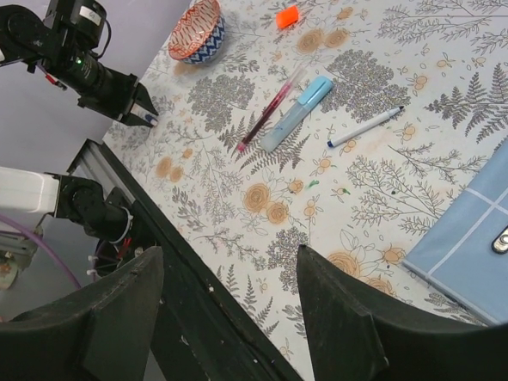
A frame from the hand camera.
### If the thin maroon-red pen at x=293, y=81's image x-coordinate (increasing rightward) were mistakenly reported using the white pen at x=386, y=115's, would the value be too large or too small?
too large

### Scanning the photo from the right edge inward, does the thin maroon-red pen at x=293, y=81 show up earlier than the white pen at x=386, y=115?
no

